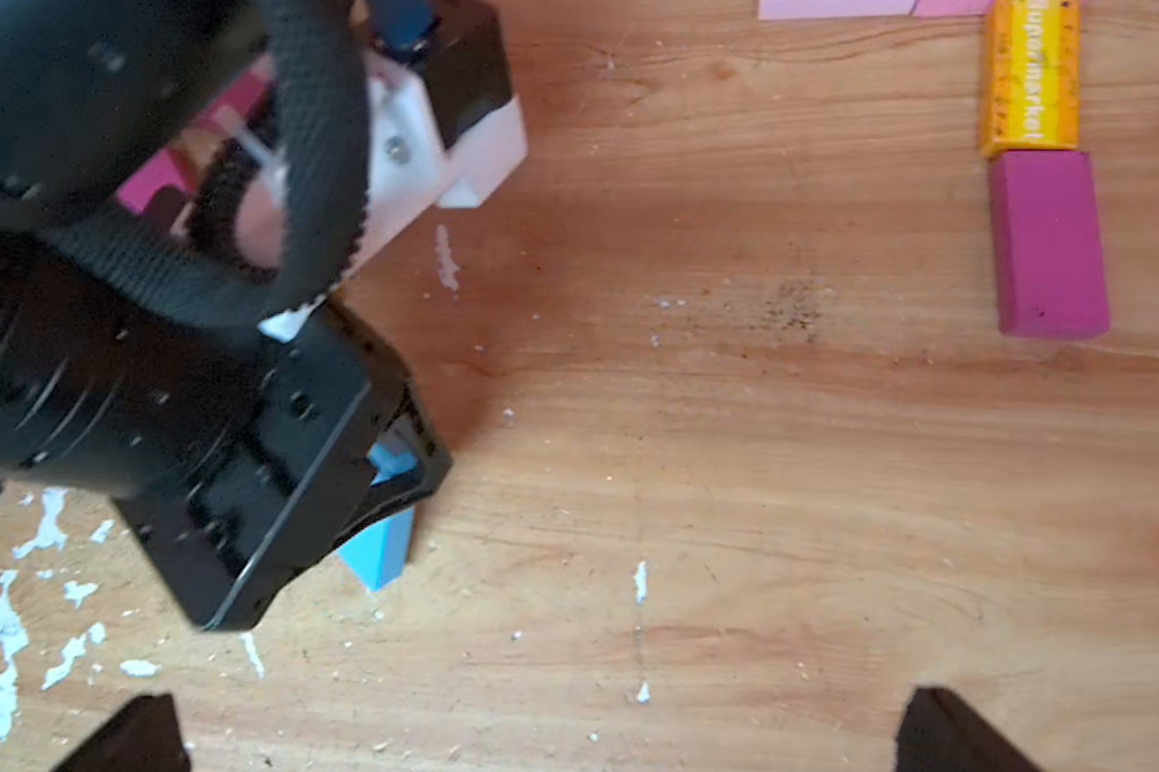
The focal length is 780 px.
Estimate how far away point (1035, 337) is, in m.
0.27
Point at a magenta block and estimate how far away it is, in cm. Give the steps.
Position in the image: (1053, 303)
Edge pixels: (1042, 151), (1056, 338)
Size in pixels = √((1056 - 1042)² + (338 - 151)²) = 188 px
Physical size ≈ 6.3 cm
Distance = focal length × physical size / size in pixels = 780 × 6.3 / 188 = 26.1 cm
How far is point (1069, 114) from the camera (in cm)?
27.9
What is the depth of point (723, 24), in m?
0.33
